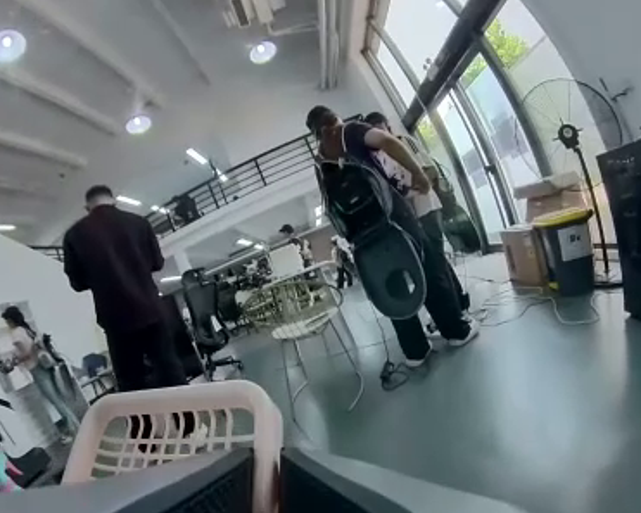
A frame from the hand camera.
1. Identify the one closer to the camera: the spot at (95, 199) or the spot at (377, 351).
A. the spot at (95, 199) B. the spot at (377, 351)
A
2. how much farther is the spot at (261, 211) compared to the spot at (315, 365)
A. 368 centimetres B. 175 centimetres
A
3. How far is it from the spot at (398, 213) over to the spot at (315, 365)?
A. 31 centimetres B. 63 centimetres C. 127 centimetres D. 256 centimetres
C
4. What's the distance from my viewpoint to the spot at (389, 178)?
A. 83 centimetres B. 135 centimetres
B
5. the depth at the spot at (348, 164)?
A. 132 centimetres B. 44 centimetres C. 76 centimetres
A
6. The spot at (389, 178) to the spot at (261, 211), how far?
A. 904 centimetres B. 457 centimetres C. 1792 centimetres D. 3549 centimetres
B
7. Need depth of the spot at (398, 213) from the camera.
A. 83 centimetres B. 133 centimetres
B
